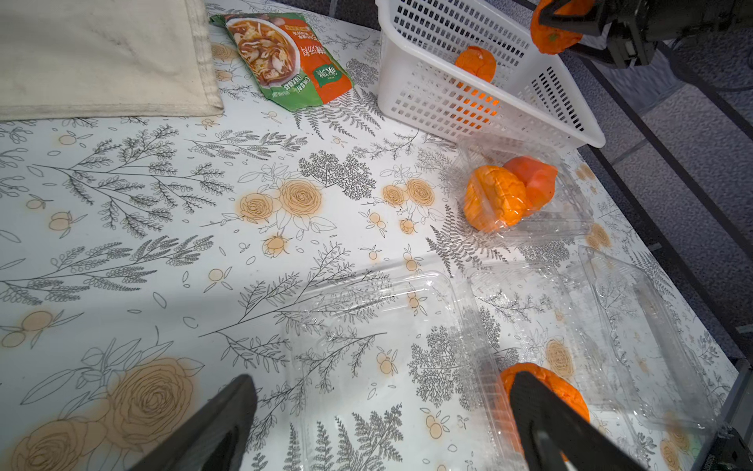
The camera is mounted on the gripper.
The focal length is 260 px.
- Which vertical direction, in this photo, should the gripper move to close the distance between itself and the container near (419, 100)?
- Up.
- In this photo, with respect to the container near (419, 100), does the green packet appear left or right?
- Left.
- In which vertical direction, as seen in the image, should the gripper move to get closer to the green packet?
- Up.
